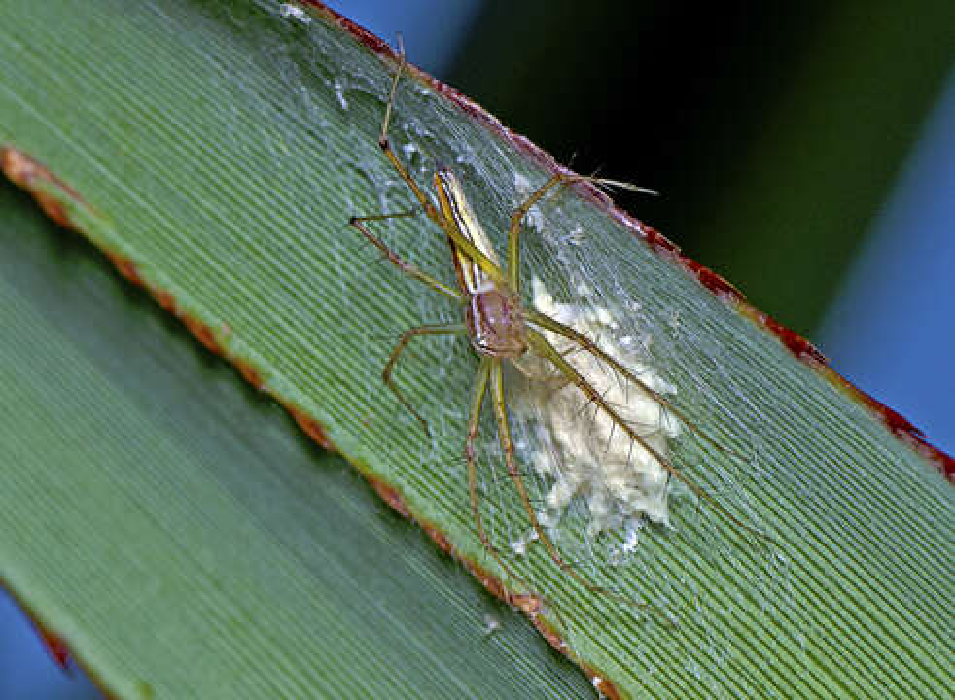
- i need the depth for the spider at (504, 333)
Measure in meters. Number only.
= 0.065
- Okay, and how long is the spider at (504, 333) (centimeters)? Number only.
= 3.0
